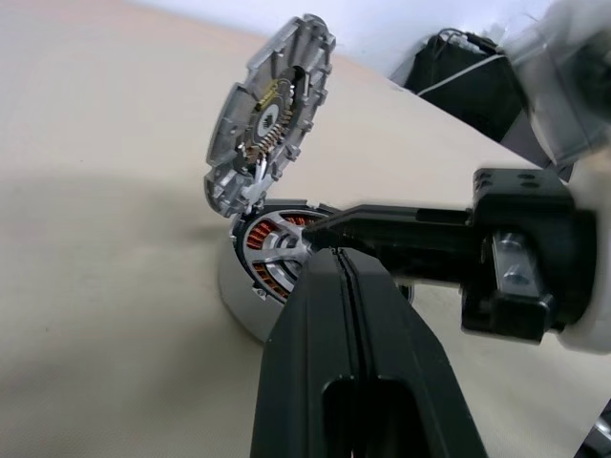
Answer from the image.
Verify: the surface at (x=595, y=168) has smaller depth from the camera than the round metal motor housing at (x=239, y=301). yes
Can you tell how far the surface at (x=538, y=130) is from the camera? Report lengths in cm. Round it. 11 cm
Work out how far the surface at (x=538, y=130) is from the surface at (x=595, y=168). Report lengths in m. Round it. 0.02 m
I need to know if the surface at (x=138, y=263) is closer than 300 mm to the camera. yes
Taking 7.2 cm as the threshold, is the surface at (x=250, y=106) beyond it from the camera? yes
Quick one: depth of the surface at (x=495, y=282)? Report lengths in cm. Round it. 11 cm
